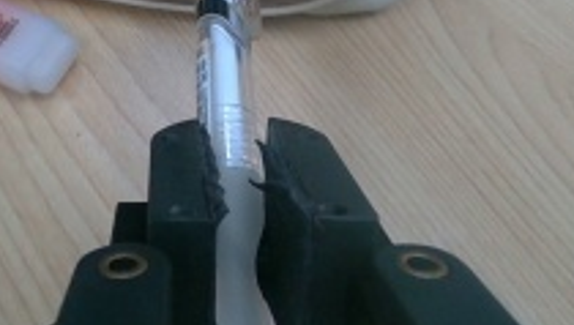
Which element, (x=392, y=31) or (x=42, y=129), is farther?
(x=392, y=31)

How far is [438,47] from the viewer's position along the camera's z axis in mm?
200

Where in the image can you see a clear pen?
[222,15]

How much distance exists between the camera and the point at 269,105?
0.603ft

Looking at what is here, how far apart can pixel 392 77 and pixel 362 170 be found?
0.03 m

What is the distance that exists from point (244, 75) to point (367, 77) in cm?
9.7

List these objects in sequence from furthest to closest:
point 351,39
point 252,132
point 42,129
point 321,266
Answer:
point 351,39
point 42,129
point 252,132
point 321,266

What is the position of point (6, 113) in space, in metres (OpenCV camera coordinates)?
(-0.087, -0.015, 0.173)

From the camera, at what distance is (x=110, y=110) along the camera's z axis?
0.582ft

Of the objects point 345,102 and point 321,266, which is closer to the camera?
point 321,266

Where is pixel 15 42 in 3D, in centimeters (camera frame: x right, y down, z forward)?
(-8.2, -3.6, 16.8)

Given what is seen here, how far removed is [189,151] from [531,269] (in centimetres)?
11.6

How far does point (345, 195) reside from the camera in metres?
0.08

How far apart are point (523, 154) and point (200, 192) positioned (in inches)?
5.22

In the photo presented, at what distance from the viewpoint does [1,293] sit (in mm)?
149

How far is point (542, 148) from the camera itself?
186 millimetres

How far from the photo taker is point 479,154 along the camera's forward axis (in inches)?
7.20

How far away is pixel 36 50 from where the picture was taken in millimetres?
168
